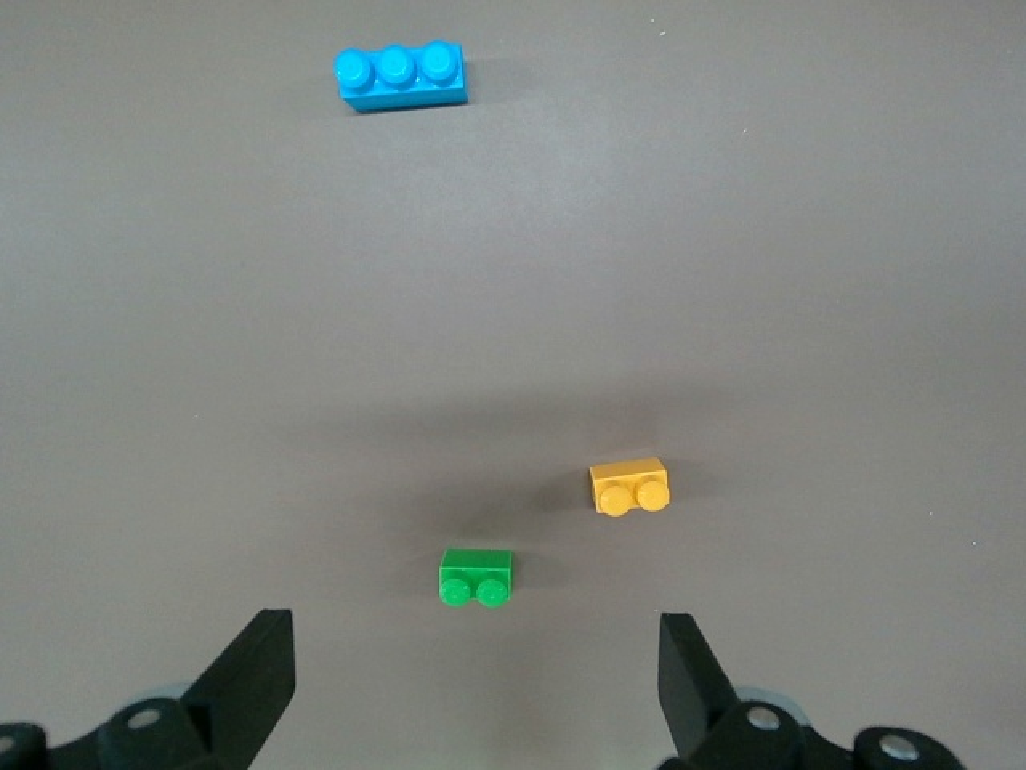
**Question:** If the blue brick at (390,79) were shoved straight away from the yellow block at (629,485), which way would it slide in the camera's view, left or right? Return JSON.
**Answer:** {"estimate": "left"}

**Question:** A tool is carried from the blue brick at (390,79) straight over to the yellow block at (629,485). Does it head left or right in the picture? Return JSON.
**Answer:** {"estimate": "right"}

